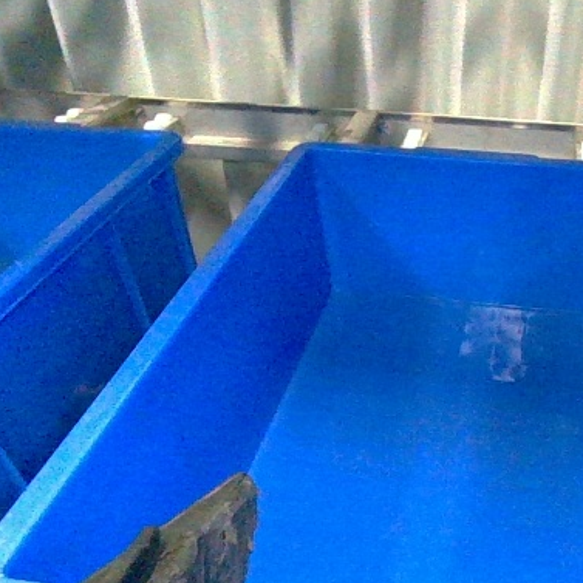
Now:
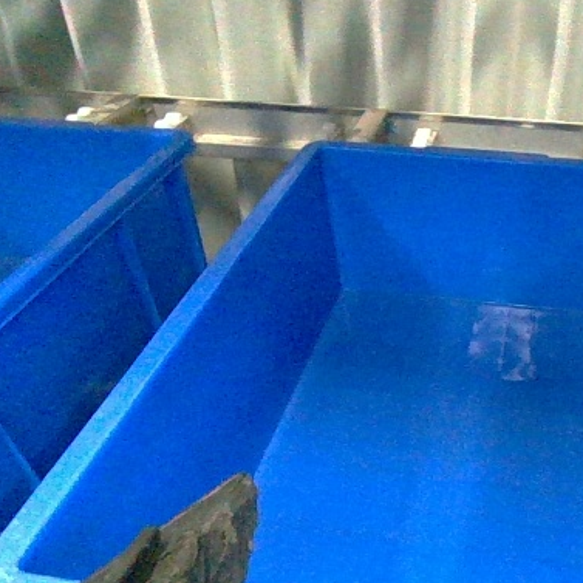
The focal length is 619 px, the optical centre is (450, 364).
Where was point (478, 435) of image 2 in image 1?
[470, 436]
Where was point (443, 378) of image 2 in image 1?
[434, 379]
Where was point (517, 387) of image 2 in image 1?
[508, 387]
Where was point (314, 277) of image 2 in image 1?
[305, 279]
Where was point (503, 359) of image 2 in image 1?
[494, 360]
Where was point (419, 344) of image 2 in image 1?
[411, 345]
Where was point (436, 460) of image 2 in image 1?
[428, 461]
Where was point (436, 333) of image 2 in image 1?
[428, 334]
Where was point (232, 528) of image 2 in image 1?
on the gripper
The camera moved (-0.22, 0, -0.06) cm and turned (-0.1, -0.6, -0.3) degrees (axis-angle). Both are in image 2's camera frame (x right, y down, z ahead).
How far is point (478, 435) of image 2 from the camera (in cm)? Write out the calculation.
In image 1: (470, 436)
Lens distortion: small
Without the rotation = (470, 436) rotated by (0.1, 0.6, 0.3) degrees = (476, 435)
Disparity in x = 476 − 478 = -2 px, too small to triangulate
Depth ≈ 54.9 cm
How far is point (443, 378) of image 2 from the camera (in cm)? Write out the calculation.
In image 1: (434, 379)
Lens distortion: small
Without the rotation = (434, 379) rotated by (0.1, 0.6, 0.3) degrees = (440, 378)
Disparity in x = 440 − 443 = -3 px, too small to triangulate
Depth ≈ 60.6 cm
